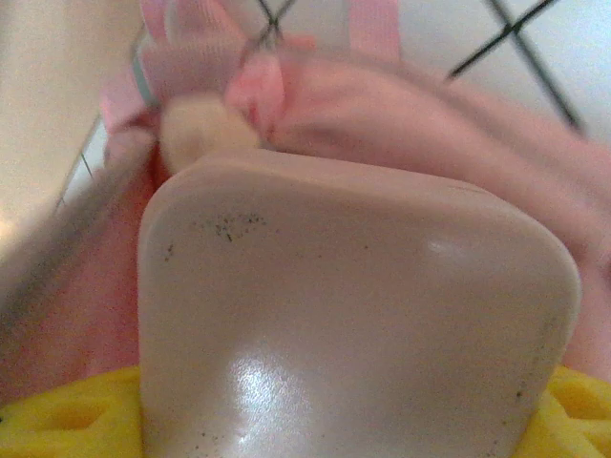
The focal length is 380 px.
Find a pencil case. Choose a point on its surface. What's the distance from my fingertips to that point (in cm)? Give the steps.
Where the fingertips would meet: at (313, 372), depth ≈ 9.3 cm
Pencil case: at (353, 305), depth ≈ 6.2 cm
Ahead = object depth − fingertip depth = 6.2 − 9.3 = -3.1 cm
Right of the fingertips ≈ 0.6 cm
Down from the fingertips ≈ -2.2 cm
Distance = √(ahead² + right² + down²) = √((-3.1)² + 0.6² + (-2.2)²) = 3.8 cm
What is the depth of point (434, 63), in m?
0.19
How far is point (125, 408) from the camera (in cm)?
6.6
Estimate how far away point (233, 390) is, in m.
0.07
